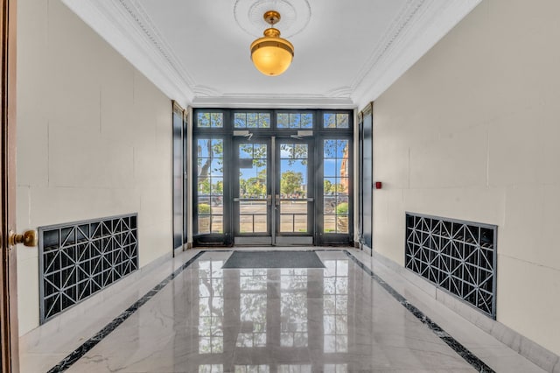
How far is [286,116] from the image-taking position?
17.8 ft

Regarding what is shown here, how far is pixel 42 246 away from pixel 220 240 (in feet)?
11.2

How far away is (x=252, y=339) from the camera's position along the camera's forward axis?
206cm

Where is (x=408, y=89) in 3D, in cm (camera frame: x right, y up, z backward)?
(160, 121, -339)

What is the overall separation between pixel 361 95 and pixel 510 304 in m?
3.77

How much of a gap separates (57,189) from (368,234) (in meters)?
4.25

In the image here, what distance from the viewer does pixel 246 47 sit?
344cm

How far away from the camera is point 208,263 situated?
13.7 ft

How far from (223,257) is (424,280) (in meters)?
2.96

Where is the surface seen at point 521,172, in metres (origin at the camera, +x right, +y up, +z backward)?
(1.67, 0.09, -1.88)

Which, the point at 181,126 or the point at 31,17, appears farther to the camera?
the point at 181,126

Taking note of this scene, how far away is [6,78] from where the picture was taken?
3.28 ft

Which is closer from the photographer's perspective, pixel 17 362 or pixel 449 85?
pixel 17 362

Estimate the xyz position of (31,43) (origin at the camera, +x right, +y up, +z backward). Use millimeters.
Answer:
(-1807, 1042, -1979)

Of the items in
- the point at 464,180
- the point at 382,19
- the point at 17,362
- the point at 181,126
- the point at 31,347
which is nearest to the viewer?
the point at 17,362

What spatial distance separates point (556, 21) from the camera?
1.67 meters

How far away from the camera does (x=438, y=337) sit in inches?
81.5

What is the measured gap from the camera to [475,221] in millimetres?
2293

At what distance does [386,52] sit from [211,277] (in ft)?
12.0

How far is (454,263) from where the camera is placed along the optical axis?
257 centimetres

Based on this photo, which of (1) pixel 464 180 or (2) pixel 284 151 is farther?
(2) pixel 284 151

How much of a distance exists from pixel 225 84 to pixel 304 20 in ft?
6.75

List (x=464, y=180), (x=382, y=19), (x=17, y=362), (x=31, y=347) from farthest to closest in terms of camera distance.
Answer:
1. (x=382, y=19)
2. (x=464, y=180)
3. (x=31, y=347)
4. (x=17, y=362)
